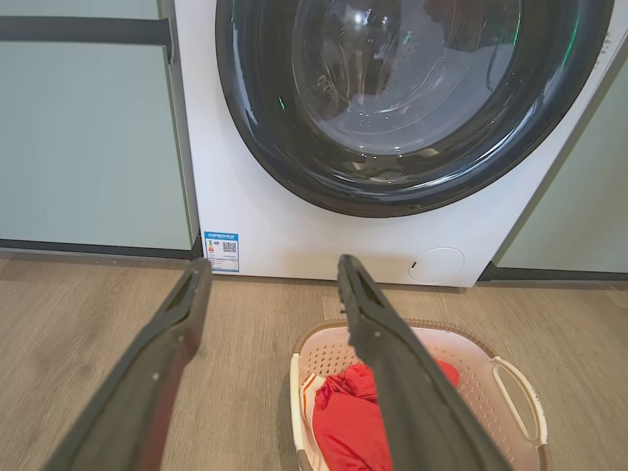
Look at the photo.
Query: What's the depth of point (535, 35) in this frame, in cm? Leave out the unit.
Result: 41.5
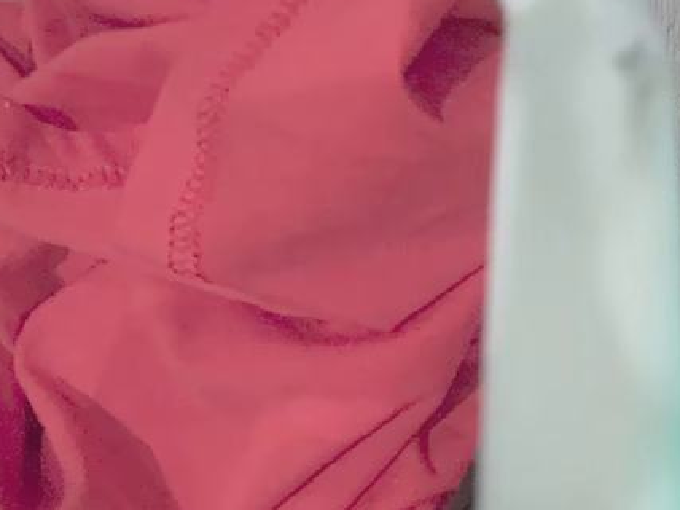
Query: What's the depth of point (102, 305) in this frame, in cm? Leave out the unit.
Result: 15.9
